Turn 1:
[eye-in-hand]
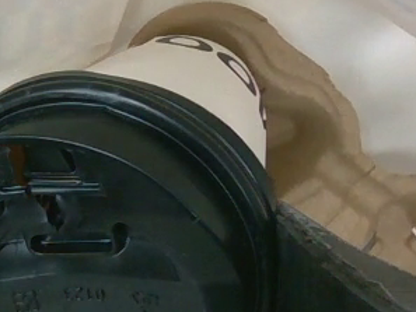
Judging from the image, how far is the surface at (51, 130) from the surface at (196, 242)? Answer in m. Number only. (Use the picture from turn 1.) 0.037
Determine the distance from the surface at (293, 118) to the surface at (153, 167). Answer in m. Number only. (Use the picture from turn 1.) 0.189
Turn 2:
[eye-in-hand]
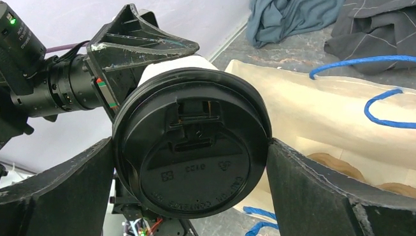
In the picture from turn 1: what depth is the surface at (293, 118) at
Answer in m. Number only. 0.302
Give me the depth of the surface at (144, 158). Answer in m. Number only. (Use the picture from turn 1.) 0.122
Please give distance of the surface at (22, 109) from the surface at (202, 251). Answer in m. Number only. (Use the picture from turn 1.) 0.049
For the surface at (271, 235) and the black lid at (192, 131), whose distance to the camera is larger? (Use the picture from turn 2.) surface at (271, 235)
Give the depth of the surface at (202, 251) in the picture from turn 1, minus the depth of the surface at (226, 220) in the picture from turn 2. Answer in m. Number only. -0.426
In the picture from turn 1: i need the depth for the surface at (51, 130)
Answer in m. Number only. 0.120
